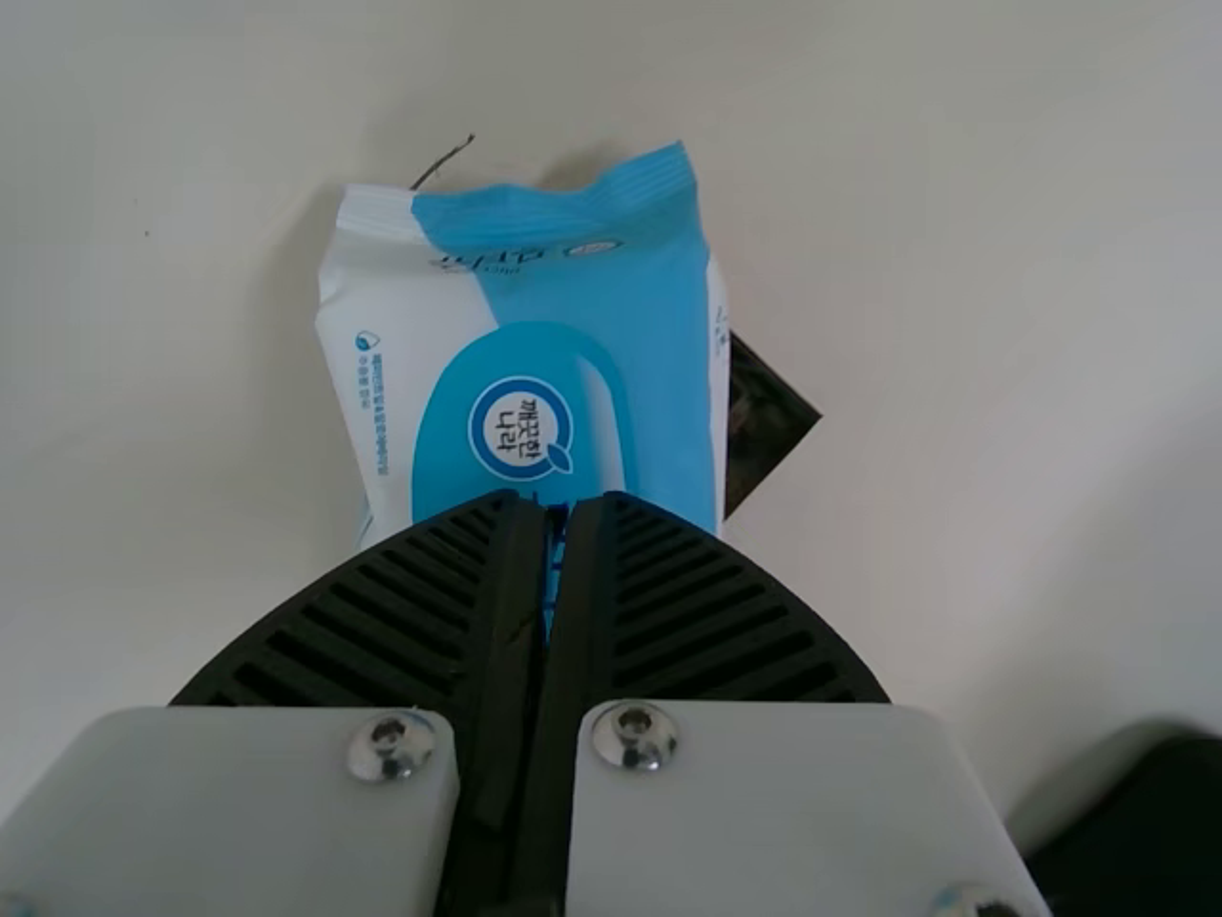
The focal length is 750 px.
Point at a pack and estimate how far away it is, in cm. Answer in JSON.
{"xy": [554, 363], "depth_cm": 13.9}
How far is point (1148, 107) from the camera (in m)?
0.18
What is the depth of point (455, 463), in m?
0.14
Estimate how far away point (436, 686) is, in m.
0.08
